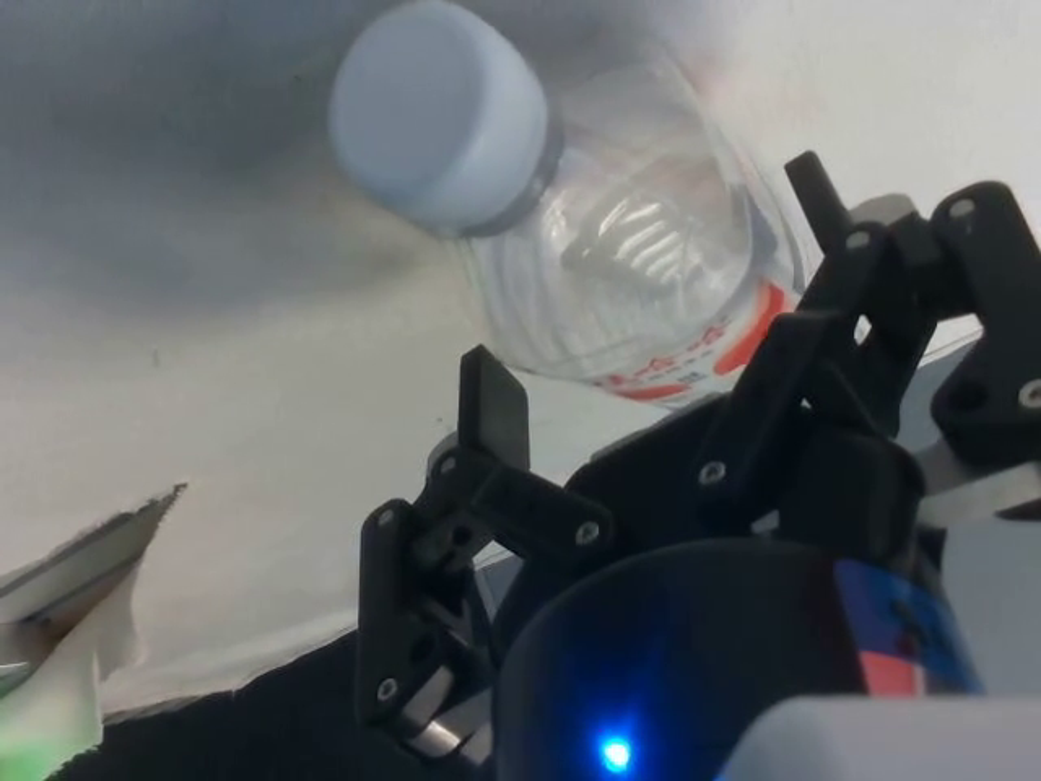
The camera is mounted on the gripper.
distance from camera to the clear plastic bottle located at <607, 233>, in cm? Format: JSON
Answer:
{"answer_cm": 17.6}
